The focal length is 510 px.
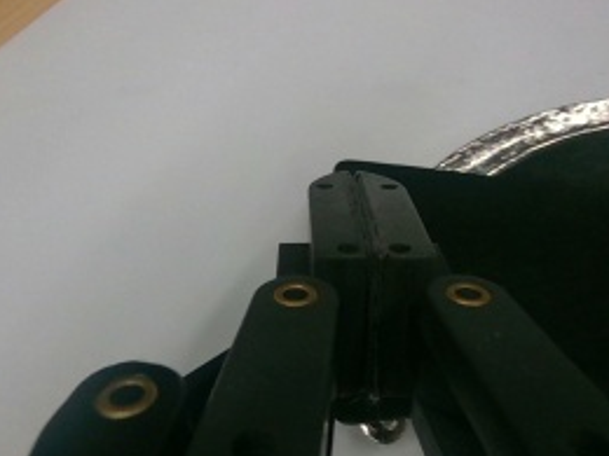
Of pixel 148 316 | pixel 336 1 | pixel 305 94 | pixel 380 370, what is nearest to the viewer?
pixel 380 370

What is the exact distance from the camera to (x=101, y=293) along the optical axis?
0.489ft

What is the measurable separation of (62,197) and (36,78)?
0.059 meters

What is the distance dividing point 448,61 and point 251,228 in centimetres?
9.4

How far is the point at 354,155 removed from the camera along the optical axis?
0.165 metres

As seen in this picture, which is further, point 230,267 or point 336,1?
point 336,1

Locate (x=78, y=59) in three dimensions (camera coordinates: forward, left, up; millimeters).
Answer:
(199, 87, 65)

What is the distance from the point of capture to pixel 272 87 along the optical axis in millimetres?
182

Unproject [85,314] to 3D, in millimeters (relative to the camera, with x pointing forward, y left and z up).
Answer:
(146, 62, -25)

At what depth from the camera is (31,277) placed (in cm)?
15.4

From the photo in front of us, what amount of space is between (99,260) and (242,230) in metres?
0.044

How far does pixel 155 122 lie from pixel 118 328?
0.243ft

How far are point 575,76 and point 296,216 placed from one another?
11.0 centimetres

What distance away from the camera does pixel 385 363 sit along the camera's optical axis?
0.261 ft

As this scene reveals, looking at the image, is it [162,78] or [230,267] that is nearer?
[230,267]

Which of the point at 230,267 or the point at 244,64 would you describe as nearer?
the point at 230,267

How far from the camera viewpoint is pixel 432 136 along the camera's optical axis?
0.166m

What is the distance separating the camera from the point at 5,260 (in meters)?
0.158

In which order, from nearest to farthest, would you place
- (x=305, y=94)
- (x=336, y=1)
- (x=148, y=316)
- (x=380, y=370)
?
1. (x=380, y=370)
2. (x=148, y=316)
3. (x=305, y=94)
4. (x=336, y=1)

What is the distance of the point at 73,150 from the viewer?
0.579 feet

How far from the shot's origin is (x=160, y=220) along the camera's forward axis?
0.523ft

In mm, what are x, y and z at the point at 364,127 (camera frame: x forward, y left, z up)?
(170, -20, 34)
